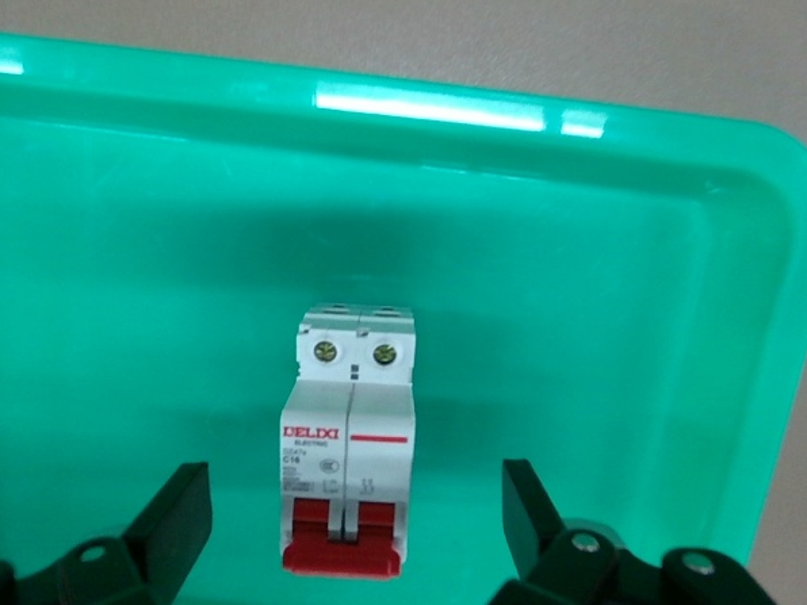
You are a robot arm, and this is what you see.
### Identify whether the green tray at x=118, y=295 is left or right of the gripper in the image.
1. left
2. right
1

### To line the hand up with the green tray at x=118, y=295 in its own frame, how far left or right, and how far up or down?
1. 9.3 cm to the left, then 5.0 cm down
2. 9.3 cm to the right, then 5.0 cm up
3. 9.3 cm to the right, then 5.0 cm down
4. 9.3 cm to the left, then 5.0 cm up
4

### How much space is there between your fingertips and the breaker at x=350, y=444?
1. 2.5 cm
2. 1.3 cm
1

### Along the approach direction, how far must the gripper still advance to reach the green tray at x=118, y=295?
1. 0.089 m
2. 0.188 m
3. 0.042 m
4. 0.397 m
3

